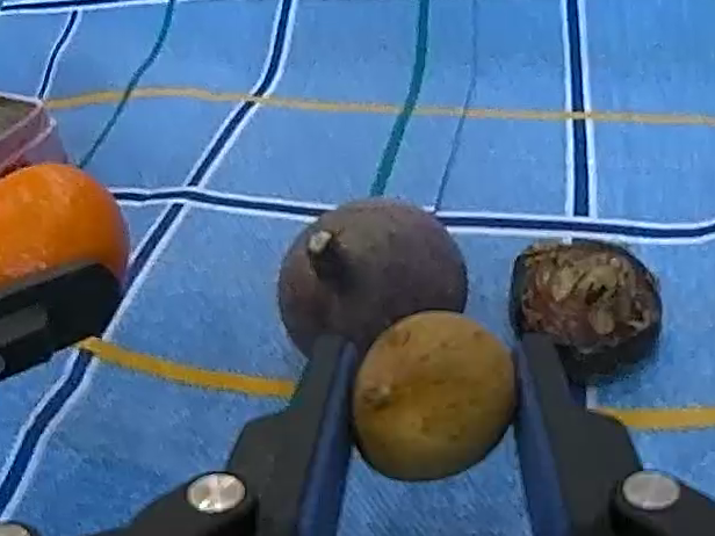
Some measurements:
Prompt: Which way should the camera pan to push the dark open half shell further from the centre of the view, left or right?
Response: left

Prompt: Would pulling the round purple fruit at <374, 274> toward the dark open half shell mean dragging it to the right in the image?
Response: yes

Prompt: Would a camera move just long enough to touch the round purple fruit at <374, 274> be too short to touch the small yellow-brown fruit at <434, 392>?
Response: no

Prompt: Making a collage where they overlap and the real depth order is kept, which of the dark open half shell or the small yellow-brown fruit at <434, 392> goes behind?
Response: the dark open half shell

